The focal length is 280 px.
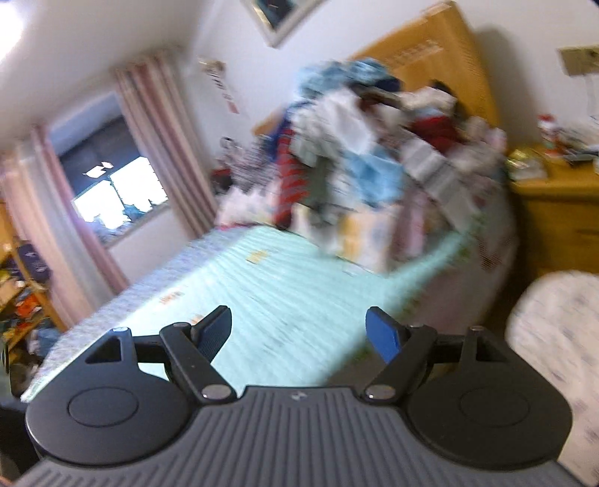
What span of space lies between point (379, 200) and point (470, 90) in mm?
565

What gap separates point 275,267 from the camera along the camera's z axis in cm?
78.0

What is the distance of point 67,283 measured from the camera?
209.4cm

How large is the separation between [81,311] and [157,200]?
1627 millimetres

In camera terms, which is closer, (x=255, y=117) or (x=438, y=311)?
(x=438, y=311)

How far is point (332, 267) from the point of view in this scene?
2.061ft

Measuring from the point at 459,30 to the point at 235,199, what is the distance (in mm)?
1480

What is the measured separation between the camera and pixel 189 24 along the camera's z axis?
2108 mm

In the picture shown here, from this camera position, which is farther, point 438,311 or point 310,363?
point 438,311

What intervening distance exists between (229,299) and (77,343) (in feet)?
3.863

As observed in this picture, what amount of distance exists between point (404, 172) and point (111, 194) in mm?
3727

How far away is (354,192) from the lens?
58.4 cm

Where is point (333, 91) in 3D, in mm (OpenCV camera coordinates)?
(82, -372, 610)

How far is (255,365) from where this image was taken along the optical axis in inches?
17.33

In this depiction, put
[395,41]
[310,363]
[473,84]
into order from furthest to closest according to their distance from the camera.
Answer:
[395,41]
[473,84]
[310,363]

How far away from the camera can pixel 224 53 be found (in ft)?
6.591

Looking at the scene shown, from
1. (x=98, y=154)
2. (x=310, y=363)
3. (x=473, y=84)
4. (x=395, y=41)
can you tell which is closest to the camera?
(x=310, y=363)

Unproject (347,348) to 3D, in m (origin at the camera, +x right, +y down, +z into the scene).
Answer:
(0.070, 0.155, 0.389)

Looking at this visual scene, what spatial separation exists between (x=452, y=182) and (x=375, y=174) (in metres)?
0.164

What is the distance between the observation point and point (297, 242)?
89.7cm

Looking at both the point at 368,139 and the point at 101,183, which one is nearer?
the point at 368,139

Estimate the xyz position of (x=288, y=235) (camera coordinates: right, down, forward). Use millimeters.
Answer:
(-43, -31, 1009)

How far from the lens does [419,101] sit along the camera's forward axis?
2.558 feet
